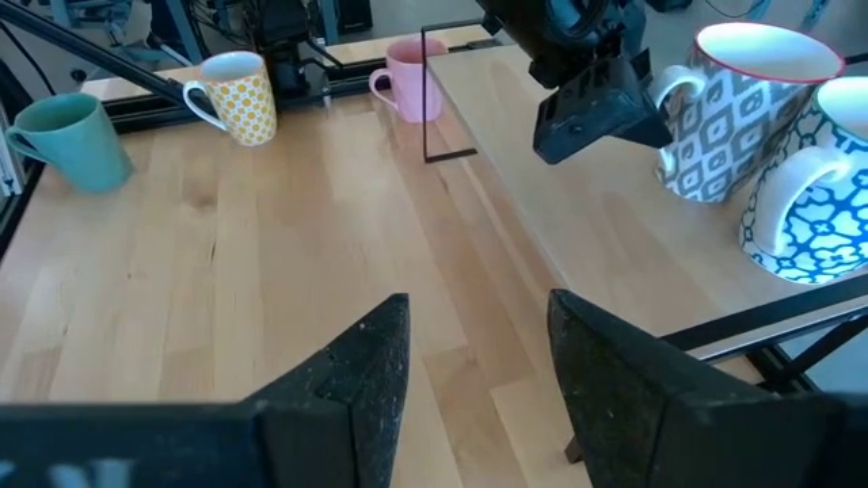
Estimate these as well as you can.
As seen in this image, should the gripper go up or down to move away from the handle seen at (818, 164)?
Answer: down
As seen in the picture, which way should the gripper move horizontally to close the gap between itself and the patterned mug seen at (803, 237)?
Answer: right
Give the horizontal direction the handle has to move in to be centred in the image.
Answer: left
Is 200 mm forward too far, in the sense that the gripper's fingertips would go past the handle? (Y/N)
Answer: Y
Would the fingertips move past the patterned mug with the gripper advancing 80 mm? (Y/N)
Answer: N
